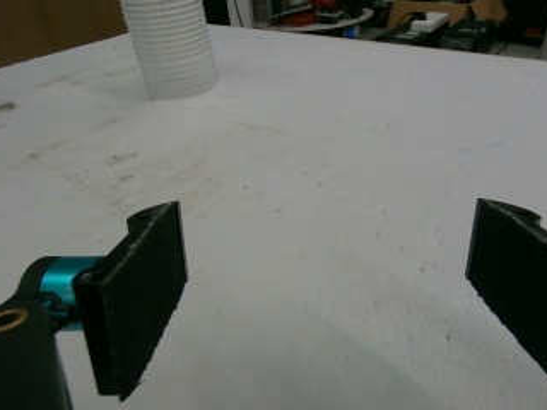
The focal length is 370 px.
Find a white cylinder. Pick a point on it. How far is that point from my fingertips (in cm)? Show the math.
Where the fingertips would meet: pixel (316, 226), depth: about 11.2 cm
White cylinder: pixel (164, 21), depth: about 30.8 cm
Forward = object depth - fingertip depth = 30.8 - 11.2 = 19.6 cm
Right of the fingertips: about -11.0 cm
Down from the fingertips: about -16.0 cm
Total distance = sqrt(forward^2 + right^2 + down^2) = sqrt(19.6^2 + (-11.0)^2 + (-16.0)^2) = 27.6 cm
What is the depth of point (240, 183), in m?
0.227
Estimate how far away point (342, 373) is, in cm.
12.9
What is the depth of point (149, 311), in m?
0.081
